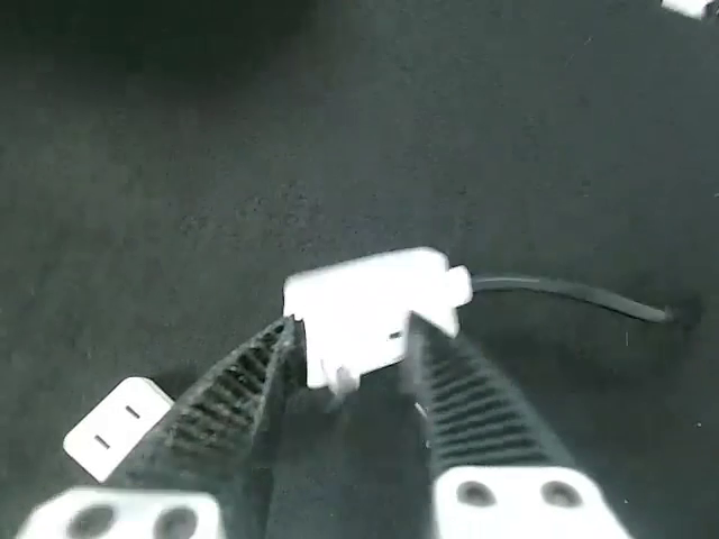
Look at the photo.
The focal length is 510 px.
How far is the white plug at [370, 295] from where the picture was taken?
(A) 5.2 in
(B) 3.4 in
(A) 5.2 in
Is the spot at [649, 457] nearer to the point the photo was taken from than the spot at [387, 320]?
(A) Yes
(B) No
(B) No
Compared with the spot at [493, 441], is the spot at [669, 352] closer to the camera?
(A) No
(B) Yes
(A) No
Which of these two is further from the camera: the spot at [479, 186], the spot at [202, 408]?
(A) the spot at [202, 408]
(B) the spot at [479, 186]
(B) the spot at [479, 186]
please estimate depth for the spot at [567, 96]
(A) 4.8 in
(B) 17.1 in
(C) 9.1 in
(C) 9.1 in
